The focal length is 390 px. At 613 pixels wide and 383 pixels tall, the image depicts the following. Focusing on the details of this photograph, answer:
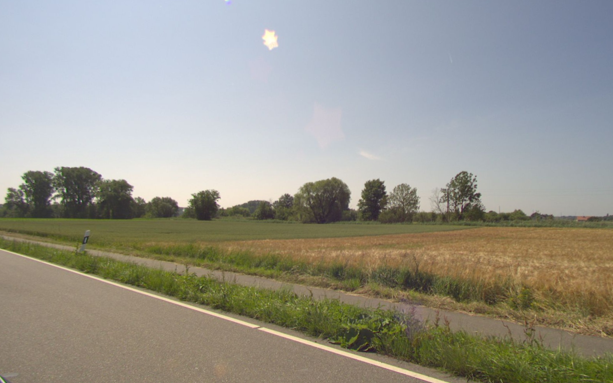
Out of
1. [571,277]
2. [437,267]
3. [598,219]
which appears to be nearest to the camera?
[571,277]

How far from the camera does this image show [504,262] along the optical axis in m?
11.7

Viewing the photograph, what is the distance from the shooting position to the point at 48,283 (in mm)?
8860

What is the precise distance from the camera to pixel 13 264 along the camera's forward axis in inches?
496

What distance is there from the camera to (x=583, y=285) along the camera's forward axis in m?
7.56

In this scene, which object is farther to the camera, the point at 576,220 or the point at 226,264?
the point at 576,220

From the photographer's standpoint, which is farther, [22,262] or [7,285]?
[22,262]

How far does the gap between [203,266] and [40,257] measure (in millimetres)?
6027

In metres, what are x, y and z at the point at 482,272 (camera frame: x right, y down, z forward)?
(4.46, 1.99, 9.62)

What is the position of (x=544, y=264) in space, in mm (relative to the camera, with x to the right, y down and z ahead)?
(7057, 2084, 11178)

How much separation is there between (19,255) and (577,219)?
90387 millimetres

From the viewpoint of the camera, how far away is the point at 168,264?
579 inches

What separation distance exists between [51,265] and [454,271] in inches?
473

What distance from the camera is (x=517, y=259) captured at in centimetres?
1214

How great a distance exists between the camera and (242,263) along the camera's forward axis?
13808 millimetres

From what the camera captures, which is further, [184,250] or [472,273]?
[184,250]

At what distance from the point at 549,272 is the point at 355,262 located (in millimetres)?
4997

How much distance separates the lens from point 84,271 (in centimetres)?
1103

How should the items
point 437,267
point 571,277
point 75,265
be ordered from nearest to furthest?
point 571,277, point 437,267, point 75,265

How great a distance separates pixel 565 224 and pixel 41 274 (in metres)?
81.6

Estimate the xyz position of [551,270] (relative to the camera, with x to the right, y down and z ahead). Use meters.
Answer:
(6.36, 1.99, 9.78)

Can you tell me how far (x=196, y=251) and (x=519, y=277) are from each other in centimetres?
1256

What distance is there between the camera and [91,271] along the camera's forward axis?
10793 mm
